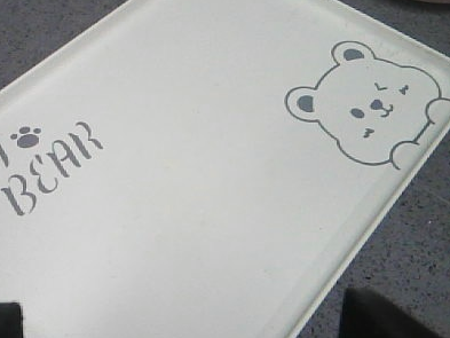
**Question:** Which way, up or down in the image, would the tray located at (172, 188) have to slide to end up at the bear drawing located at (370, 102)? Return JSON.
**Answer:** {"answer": "up"}

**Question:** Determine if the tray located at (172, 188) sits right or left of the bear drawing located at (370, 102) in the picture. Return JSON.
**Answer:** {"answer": "left"}

